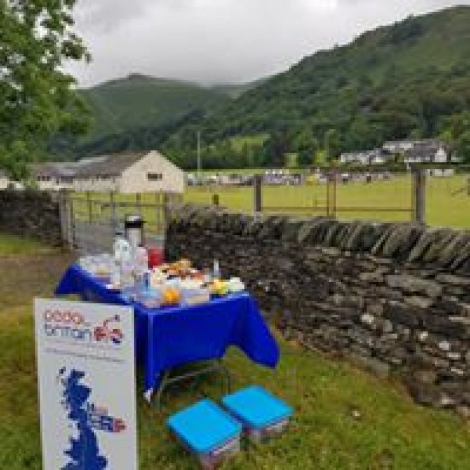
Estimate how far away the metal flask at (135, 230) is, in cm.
703.9
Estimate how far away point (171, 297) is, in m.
5.219
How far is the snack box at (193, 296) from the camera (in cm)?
531.2
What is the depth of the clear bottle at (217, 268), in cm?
600.4
